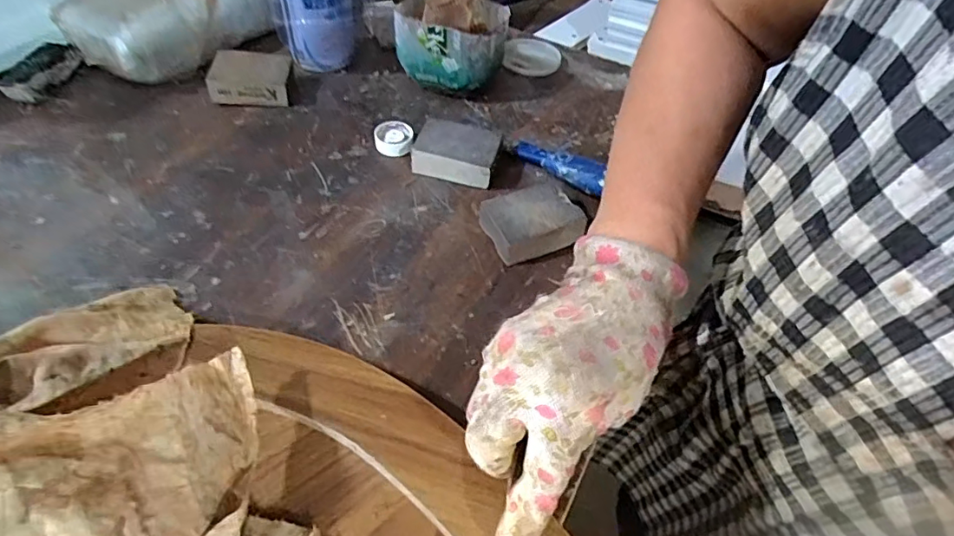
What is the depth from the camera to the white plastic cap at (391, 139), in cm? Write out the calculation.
Edge pixels: (373, 137), (414, 137)
Physical size across the view ≈ 3.7 cm
Apparent size = 414 - 373 = 41 px
Focal length ≈ 550 px
Distance = focal length * physical size / apparent size = 550 * 3.7 / 41 = 49.6 cm
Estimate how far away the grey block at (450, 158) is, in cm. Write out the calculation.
Edge pixels: (413, 143), (494, 163)
Physical size across the view ≈ 7.3 cm
Apparent size = sqrt((494 - 413)^2 + (163 - 143)^2) = 83 px
Distance = focal length * physical size / apparent size = 550 * 7.3 / 83 = 48.4 cm
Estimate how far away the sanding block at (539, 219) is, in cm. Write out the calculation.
Edge pixels: (488, 237), (581, 207)
Physical size across the view ≈ 7.6 cm
Apparent size = sqrt((581 - 488)^2 + (237 - 207)^2) = 98 px
Distance = focal length * physical size / apparent size = 550 * 7.6 / 98 = 42.7 cm
